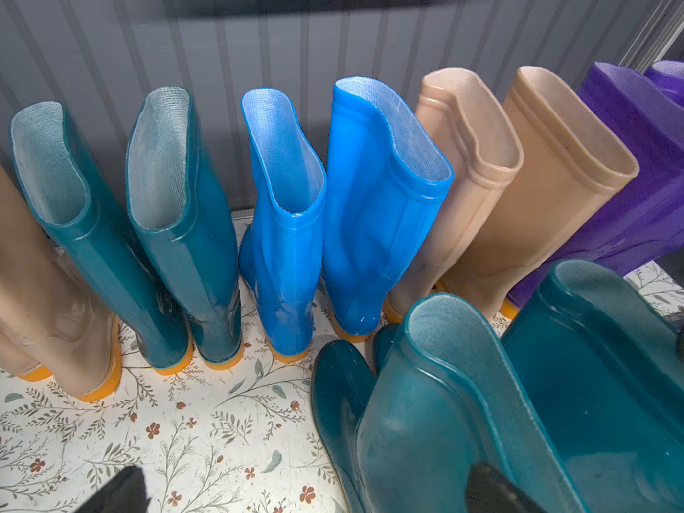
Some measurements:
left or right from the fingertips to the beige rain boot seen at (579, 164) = right
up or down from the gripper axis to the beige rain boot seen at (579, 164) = up
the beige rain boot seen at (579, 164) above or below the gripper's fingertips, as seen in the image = above
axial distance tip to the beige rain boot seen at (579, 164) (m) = 0.221
